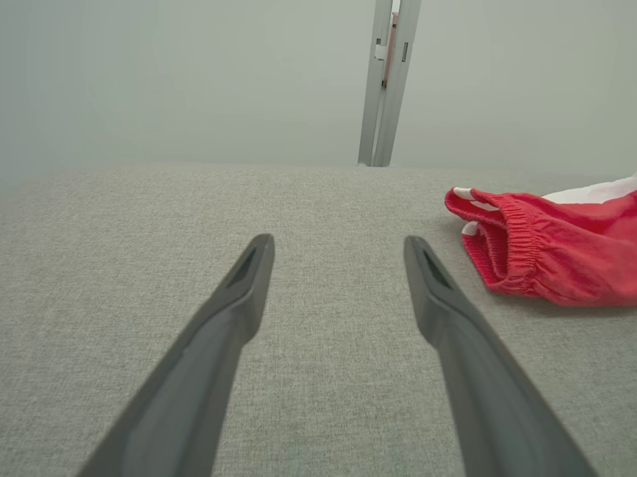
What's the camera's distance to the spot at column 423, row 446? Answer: 16.6cm
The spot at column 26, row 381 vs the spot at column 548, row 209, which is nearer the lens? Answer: the spot at column 26, row 381
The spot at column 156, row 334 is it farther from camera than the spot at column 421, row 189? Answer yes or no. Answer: no
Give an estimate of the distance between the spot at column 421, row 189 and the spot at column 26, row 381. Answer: 37.7cm
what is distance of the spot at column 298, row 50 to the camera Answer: 61.4cm
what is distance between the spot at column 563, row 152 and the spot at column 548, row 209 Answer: 69.6cm
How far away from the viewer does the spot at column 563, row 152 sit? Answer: 76.6cm
